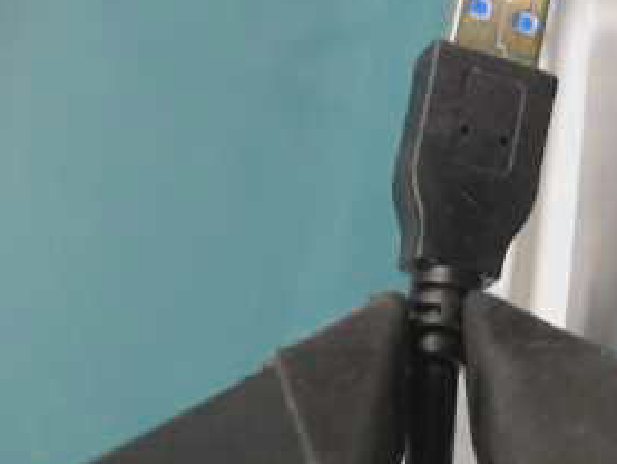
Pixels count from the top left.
- Distance from camera: which is greater, the surface at <484, 119> or the surface at <517, 387>? Tell me briefly.
- The surface at <484, 119> is further away.
- What's the distance between the surface at <517, 387> and the surface at <388, 21>? Tell me briefly.
- ~16.1 centimeters
- How far from the surface at <132, 23> is the surface at <484, 119>? Tell me briefly.
- That's roughly 11.3 centimeters.
- How far away does the surface at <301, 83> sit from the point where this was shot? Tell me briefly.
- It's about 26.0 centimeters away.
- Along the viewing direction, how far away is the surface at <388, 21>? Tell me briefly.
- 26.7 centimeters from the camera.
- what is distance between the surface at <301, 83> and the surface at <201, 175>
Tell me briefly.
- I'd say 2.5 centimeters.
